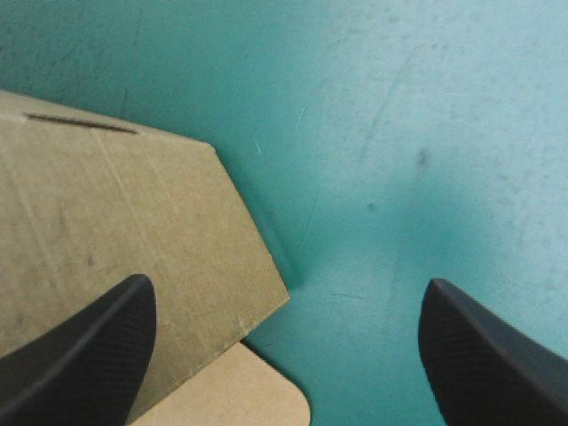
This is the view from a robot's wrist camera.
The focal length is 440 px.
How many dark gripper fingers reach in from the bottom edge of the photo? There are two gripper fingers.
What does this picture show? A brown cardboard object with a dark slot lies on a scuffed teal surface, with another tan piece beside it and two dark gripper fingers at the bottom edge.
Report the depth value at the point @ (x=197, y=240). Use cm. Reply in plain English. I'd estimate 19.7 centimetres.
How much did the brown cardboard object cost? The photo can't tell.
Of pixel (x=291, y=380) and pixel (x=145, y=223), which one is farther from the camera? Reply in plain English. Pixel (x=291, y=380) is further away.
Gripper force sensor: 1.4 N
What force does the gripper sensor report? 1.4 N
